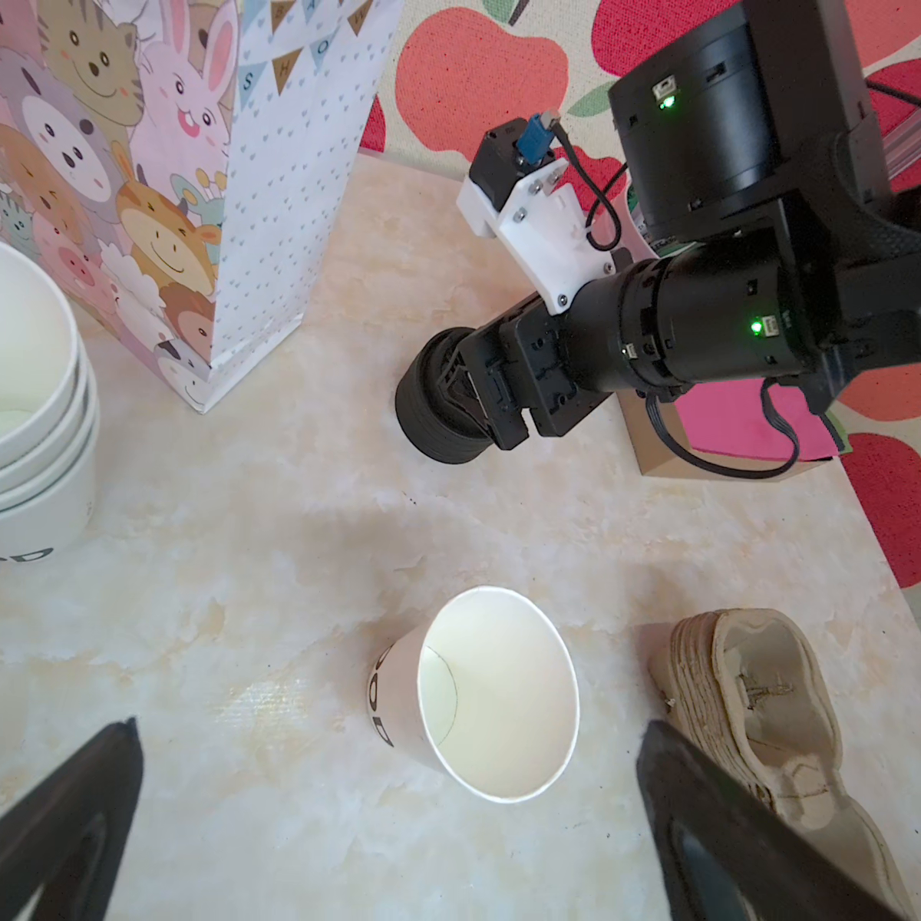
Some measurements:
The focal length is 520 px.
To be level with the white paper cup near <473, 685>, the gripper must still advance 17 cm.
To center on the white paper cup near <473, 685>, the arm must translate right.
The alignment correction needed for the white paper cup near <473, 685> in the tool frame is 5 cm to the right and 18 cm down.
